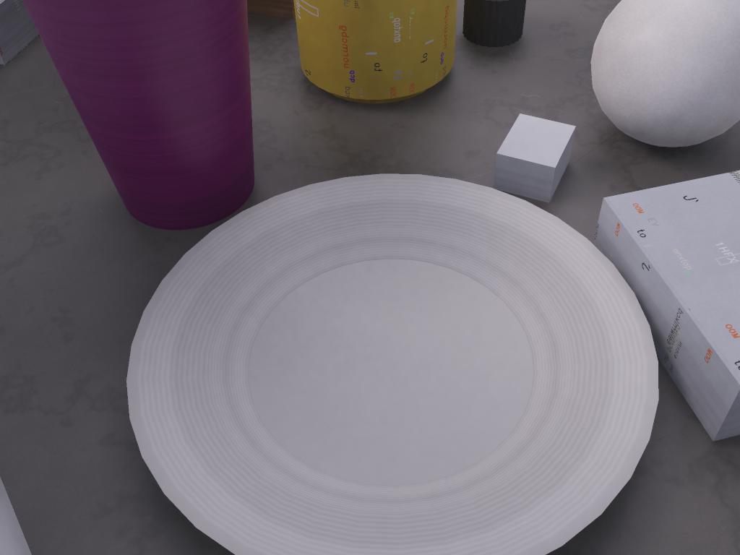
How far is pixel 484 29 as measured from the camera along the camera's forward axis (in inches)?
15.13

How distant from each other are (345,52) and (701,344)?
19.3 cm

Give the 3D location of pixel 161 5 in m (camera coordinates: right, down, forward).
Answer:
(-0.061, -0.080, 0.230)

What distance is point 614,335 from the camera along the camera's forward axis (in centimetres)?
24.2

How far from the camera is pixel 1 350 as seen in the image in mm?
263

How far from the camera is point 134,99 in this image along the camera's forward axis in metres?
0.252

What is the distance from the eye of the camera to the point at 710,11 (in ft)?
0.918

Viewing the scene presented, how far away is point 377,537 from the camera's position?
0.200 metres

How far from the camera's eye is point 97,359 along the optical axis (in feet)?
0.850

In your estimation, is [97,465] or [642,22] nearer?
[97,465]

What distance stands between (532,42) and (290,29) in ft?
0.410

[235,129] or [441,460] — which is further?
[235,129]

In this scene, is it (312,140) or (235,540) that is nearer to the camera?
(235,540)

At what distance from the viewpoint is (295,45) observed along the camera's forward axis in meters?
0.398

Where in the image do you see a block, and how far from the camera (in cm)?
(533, 157), 29.8 cm

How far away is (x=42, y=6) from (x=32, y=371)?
11.5 centimetres

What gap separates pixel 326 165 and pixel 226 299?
91 millimetres

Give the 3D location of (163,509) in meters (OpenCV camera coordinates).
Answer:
(-0.058, 0.066, 0.220)
